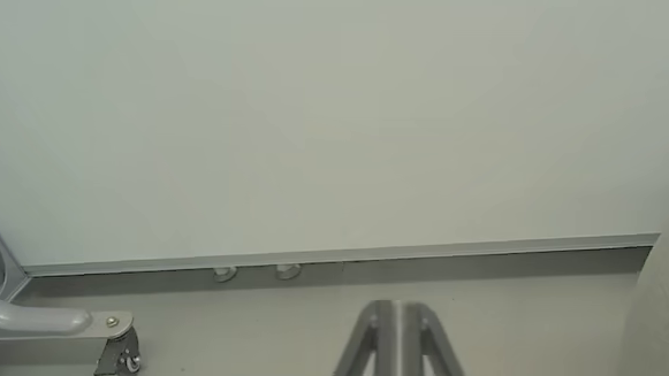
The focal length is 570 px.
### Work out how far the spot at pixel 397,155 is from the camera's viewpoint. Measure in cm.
about 67.3 cm

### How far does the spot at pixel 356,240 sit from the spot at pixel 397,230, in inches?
about 2.3 in

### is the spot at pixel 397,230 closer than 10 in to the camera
no

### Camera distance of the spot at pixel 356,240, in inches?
about 29.3 in

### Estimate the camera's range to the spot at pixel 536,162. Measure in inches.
about 25.5 in

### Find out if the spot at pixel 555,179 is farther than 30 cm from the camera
yes

